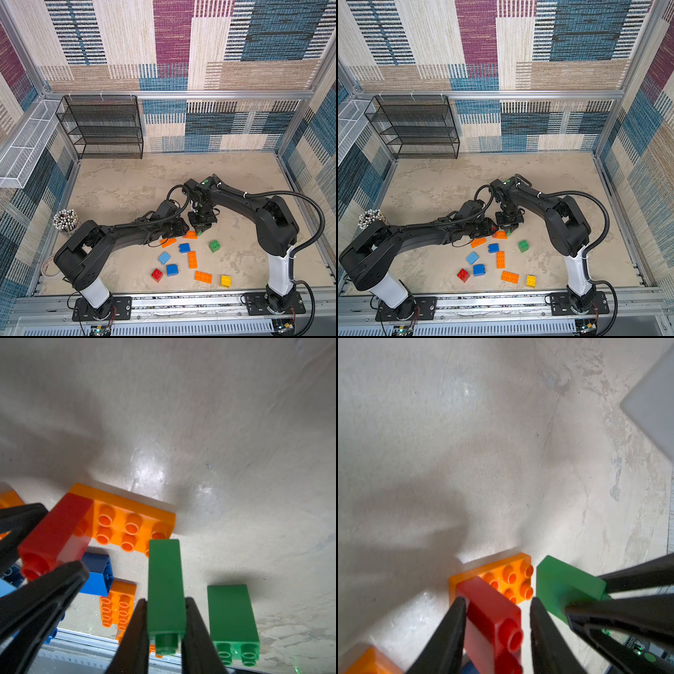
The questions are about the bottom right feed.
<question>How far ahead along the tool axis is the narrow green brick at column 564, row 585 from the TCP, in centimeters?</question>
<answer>Roughly 1.8 cm.</answer>
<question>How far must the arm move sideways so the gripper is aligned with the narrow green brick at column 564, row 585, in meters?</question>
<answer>0.040 m to the right.</answer>
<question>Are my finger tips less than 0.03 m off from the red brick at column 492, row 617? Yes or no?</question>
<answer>Yes.</answer>
